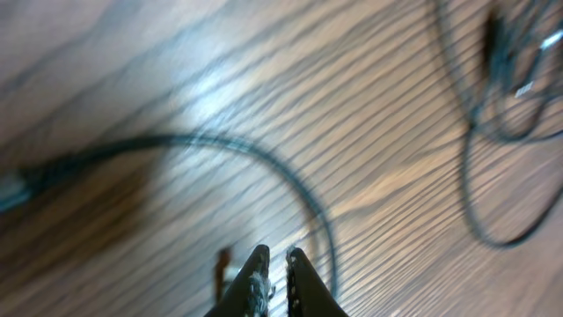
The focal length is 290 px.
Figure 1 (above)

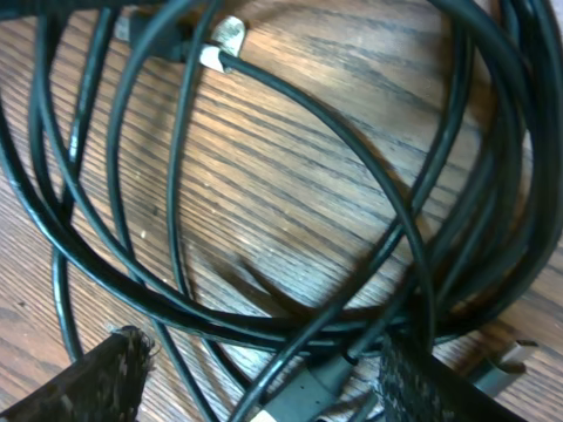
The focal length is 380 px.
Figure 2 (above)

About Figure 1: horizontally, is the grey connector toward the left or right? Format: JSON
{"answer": "left"}

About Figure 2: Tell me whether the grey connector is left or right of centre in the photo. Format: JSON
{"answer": "right"}

